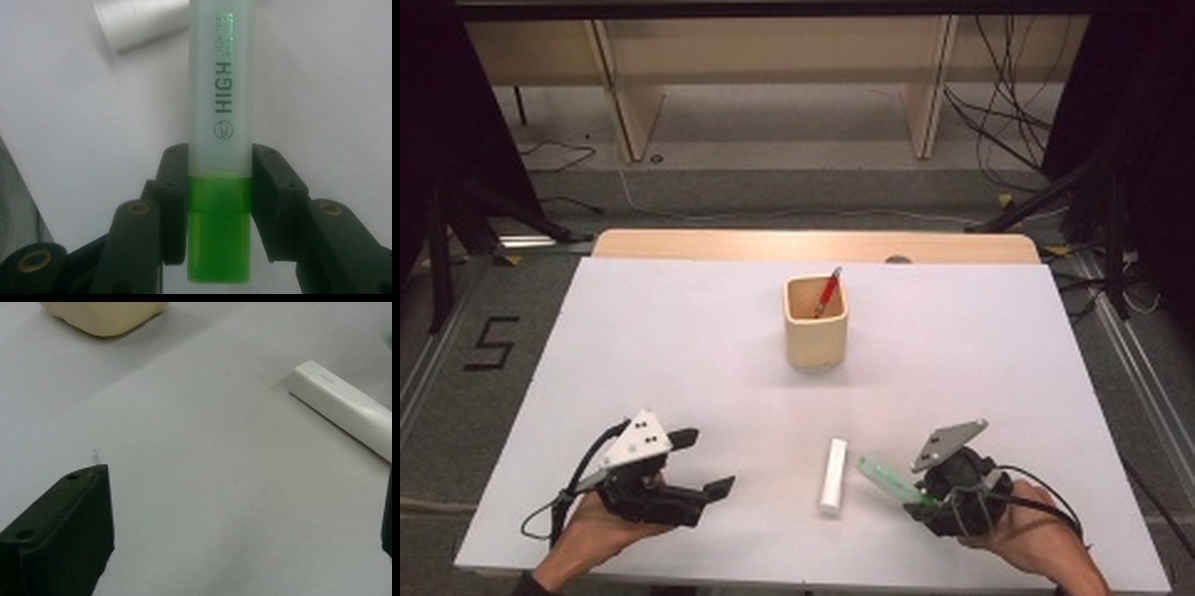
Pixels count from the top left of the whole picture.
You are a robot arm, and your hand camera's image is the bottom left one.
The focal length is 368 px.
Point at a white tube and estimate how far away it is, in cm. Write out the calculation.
Pixel: (355, 411)
Edge pixels: (346, 433), (370, 396)
Size in pixels = √((370 - 346)² + (433 - 396)²) = 44 px
Actual size ≈ 2.6 cm
Distance from the camera = focal length × actual size / size in pixels = 368 × 2.6 / 44 = 21.7 cm
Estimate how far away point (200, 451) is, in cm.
21.1
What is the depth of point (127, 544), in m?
0.170
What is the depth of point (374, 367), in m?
0.283
